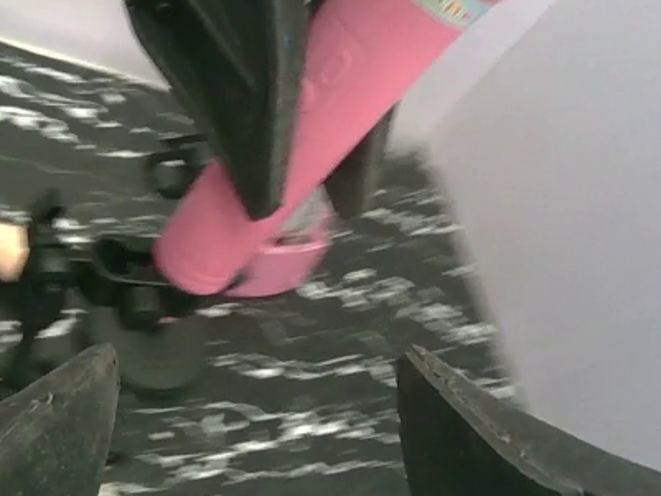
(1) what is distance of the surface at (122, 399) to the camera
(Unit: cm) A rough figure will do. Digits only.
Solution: 49
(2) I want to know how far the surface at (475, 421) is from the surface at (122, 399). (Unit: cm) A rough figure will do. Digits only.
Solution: 44
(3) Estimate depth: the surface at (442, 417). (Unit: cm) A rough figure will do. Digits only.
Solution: 11
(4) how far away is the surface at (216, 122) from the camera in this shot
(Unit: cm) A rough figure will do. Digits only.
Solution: 19
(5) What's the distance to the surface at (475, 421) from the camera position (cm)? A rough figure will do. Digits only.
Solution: 10
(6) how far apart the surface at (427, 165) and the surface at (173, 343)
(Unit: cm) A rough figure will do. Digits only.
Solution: 54
